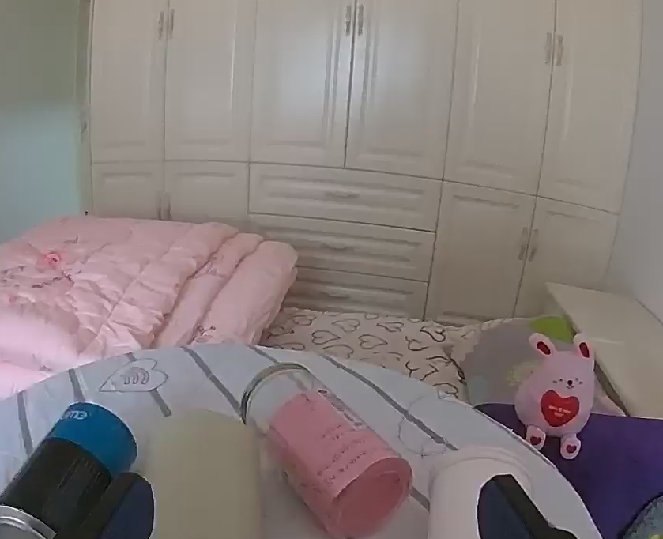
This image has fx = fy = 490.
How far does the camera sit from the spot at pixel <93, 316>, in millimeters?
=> 935 mm
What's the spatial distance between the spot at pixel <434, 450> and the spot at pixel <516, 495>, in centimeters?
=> 29.4 cm
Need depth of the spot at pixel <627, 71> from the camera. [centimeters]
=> 161.8 cm
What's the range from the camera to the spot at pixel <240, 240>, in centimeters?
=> 157.2 cm
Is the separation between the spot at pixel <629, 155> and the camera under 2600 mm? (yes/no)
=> yes
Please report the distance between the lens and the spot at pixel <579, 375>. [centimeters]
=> 58.1 cm
